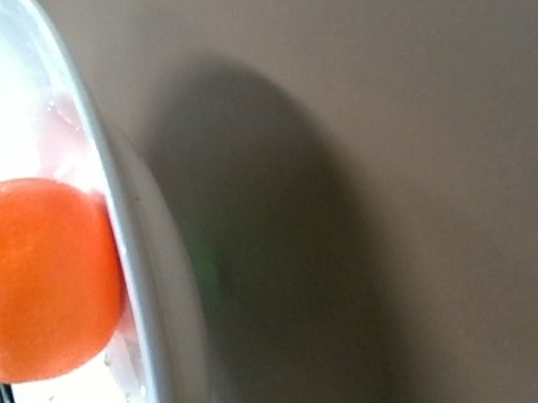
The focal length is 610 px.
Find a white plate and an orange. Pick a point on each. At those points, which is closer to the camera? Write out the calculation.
White plate: at (40, 127), depth: about 23.8 cm
Orange: at (26, 247), depth: about 17.9 cm
Depths: 17.9 < 23.8
Closer: orange
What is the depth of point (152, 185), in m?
0.163
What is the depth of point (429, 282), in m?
0.130
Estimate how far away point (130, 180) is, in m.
0.143
